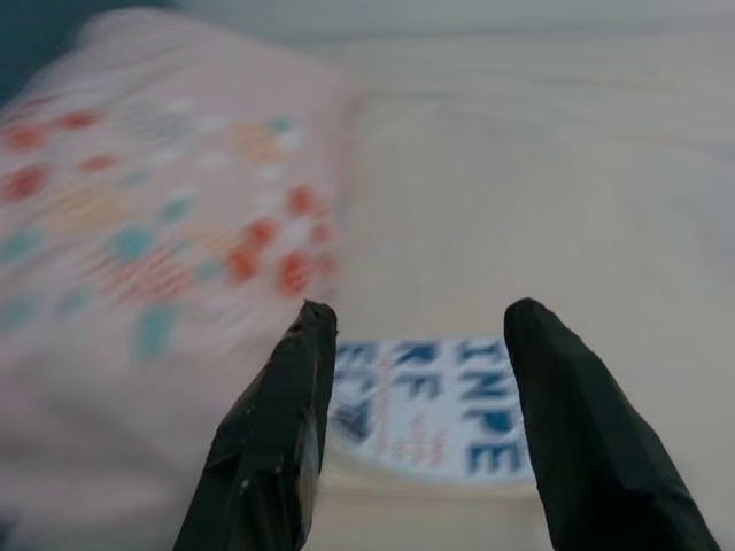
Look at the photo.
Please determine whether point (211, 123) is closer to the camera than point (116, 419).
[A] Yes
[B] No
[B] No

If I'm looking through this camera, how far away is point (633, 56)?
[A] 163.4 centimetres
[B] 83.1 centimetres
[C] 116.5 centimetres
[B] 83.1 centimetres

Depth estimate for point (495, 98), please.
[A] 78.6 centimetres
[B] 116.7 centimetres
[A] 78.6 centimetres

i need the depth for point (29, 160)
[A] 19.6 centimetres
[B] 36.9 centimetres
[B] 36.9 centimetres

Find the distance between point (116, 419) and point (29, 160).
[A] 6.5 centimetres
[B] 11.8 centimetres
[C] 21.7 centimetres
[D] 39.6 centimetres
[C] 21.7 centimetres

From the camera, how far is point (351, 208)?
[A] 60.4 centimetres
[B] 197.6 centimetres
[C] 89.7 centimetres
[D] 133.1 centimetres
[A] 60.4 centimetres

Is point (165, 352) at less than 20 centimetres from the camera?
[A] No
[B] Yes
[A] No

